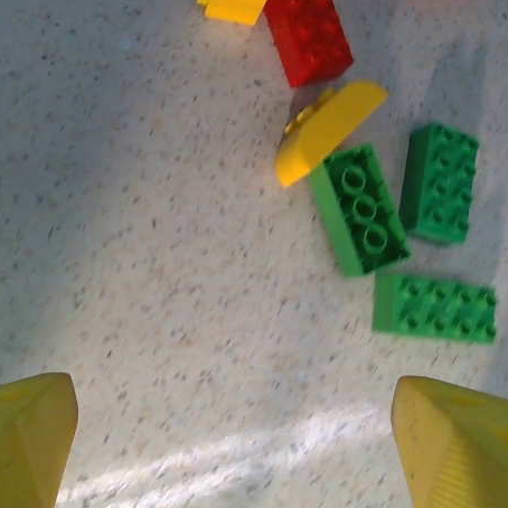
With x increasing toward the image's left edge, which of the yellow brick near (320, 128) or the long green brick near (426, 307) has the larger x?
Answer: the yellow brick
When pixel columns are numbered from the right, which object has the smaller column index, the long green brick near (426, 307) or the yellow brick near (320, 128)?
Answer: the long green brick
Working up from the photo's lower edge, would the yellow brick near (320, 128) be met later than the long green brick near (426, 307)?
Answer: yes
